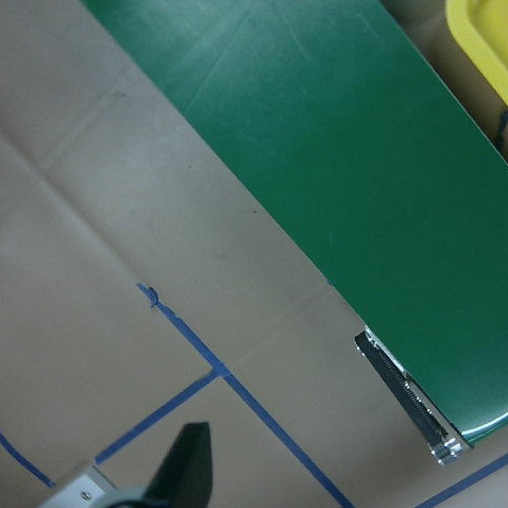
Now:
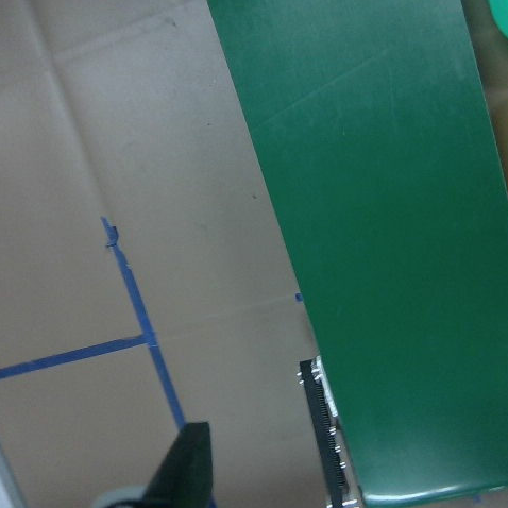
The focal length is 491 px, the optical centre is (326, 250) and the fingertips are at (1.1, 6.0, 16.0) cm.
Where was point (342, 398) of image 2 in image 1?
[402, 352]
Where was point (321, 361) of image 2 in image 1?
[369, 329]
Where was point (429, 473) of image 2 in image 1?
out of view
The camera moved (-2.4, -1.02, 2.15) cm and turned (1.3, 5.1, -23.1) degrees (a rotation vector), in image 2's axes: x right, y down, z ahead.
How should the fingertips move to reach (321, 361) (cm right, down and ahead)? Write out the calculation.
Match in image 1: (369, 329)
Lens distortion: small
Corrected for the turn = (369, 329) rotated by (-1.3, -5.1, 23.1) degrees = (290, 342)
Parallax in x = 290 - 321 = -31 px
Pixels from centre = 290 - 326 = -36 px
Depth = (focal length × move right - pixels from centre × move ahead) / parallax = (491 × (-2.4) - (-36) × 2.15) / (-31) = (-1178.4 - (-77.4)) / (-31) = -1101 / (-31) = 35.5 cm
Right of the camera = (x - centre x) × depth / focal length = (321 - 326) × 35.5 / 491 = -0.4 cm
Down from the camera = (y - centre y) × depth / focal length = (361 - 250) × 35.5 / 491 = 8.0 cm
Offset = (right, down, depth) - fingertips = (-0.4, 8.0, 35.5) - (1.1, 6.0, 16.0) = (-1.5, 2.0, 19.5) cm
Would closing now pinch that exact spot? no
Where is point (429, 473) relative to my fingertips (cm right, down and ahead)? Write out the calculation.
Match in image 1: out of view, so can't triangulate
Depth by eye ≈ 35.6 cm
Right of the camera = (x - centre x) × depth / focal length = (429 - 326) × 35.6 / 491 = 7.5 cm
Down from the camera = (y - centre y) × depth / focal length = (473 - 250) × 35.6 / 491 = 16.2 cm
Offset = (right, down, depth) - fingertips = (7.5, 16.2, 35.6) - (1.1, 6.0, 16.0) = (6.4, 10.2, 19.6) cm
Would closing now pinch that exact spot? no
